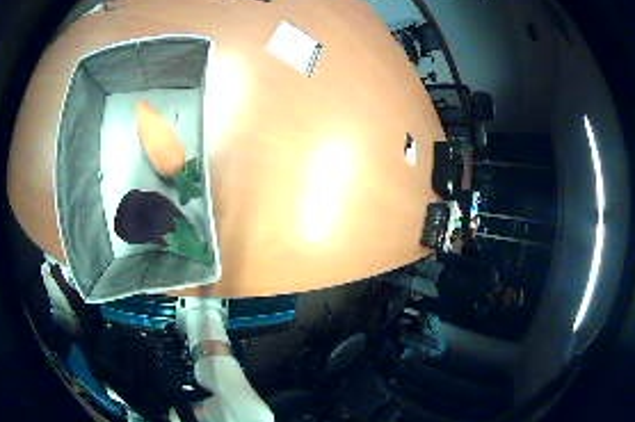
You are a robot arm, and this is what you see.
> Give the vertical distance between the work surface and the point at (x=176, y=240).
4.2 inches
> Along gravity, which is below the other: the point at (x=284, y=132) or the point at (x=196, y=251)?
The point at (x=284, y=132)
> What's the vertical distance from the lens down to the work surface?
15.2 inches
